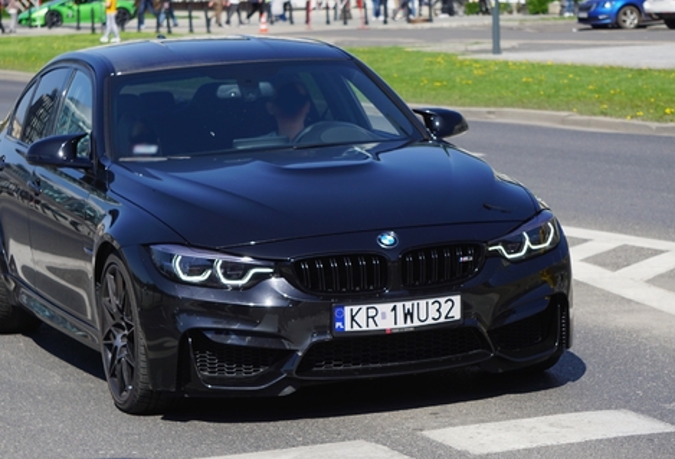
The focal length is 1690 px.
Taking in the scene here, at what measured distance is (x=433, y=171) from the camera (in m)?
6.93

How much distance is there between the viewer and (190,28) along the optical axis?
5544 cm

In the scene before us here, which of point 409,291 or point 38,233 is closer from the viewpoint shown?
point 409,291

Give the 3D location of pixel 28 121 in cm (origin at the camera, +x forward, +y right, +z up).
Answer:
(863, -158, 55)

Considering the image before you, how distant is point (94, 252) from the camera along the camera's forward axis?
688 cm

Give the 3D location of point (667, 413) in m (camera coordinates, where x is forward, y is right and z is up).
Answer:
(6.48, 1.26, -0.70)

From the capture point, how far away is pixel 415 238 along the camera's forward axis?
6.30m

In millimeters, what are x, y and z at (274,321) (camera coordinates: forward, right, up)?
(6205, -232, -338)

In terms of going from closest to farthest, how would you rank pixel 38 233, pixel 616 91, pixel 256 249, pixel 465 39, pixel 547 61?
pixel 256 249, pixel 38 233, pixel 616 91, pixel 547 61, pixel 465 39

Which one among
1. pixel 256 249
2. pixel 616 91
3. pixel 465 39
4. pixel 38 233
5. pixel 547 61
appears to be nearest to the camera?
pixel 256 249

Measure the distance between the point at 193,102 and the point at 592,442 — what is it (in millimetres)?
2590

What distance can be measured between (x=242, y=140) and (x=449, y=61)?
85.5 feet

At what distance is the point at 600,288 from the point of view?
956cm

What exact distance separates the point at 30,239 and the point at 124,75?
90cm

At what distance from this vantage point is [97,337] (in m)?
7.05

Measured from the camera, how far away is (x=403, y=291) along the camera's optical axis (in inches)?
247

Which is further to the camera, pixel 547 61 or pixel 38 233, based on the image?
pixel 547 61

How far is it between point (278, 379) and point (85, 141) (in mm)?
1856

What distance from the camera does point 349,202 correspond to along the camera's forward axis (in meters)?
6.49

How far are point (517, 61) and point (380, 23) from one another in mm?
28679

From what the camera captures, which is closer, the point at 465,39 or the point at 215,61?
the point at 215,61

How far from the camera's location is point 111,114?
7565 millimetres

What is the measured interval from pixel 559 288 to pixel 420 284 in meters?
0.69
